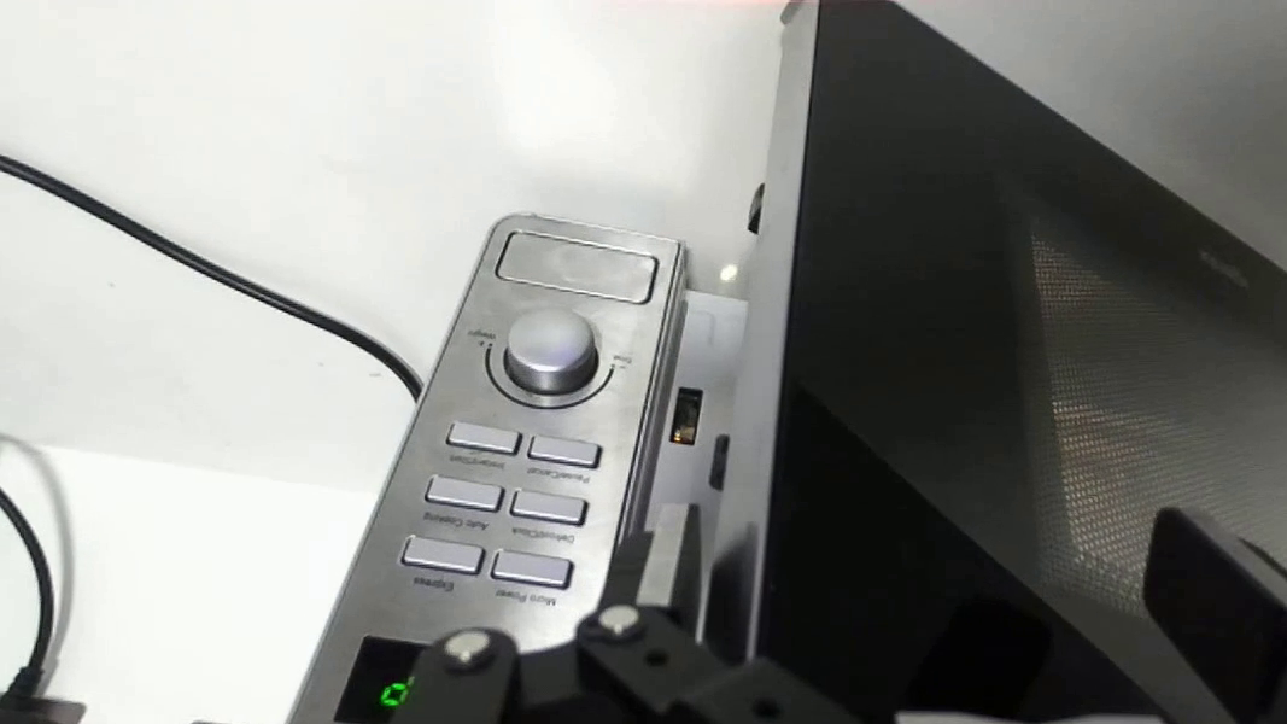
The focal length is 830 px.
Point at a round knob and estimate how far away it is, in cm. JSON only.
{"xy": [549, 354], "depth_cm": 29.1}
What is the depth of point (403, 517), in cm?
25.9
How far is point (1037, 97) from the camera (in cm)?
29.7
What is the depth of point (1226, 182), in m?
0.318
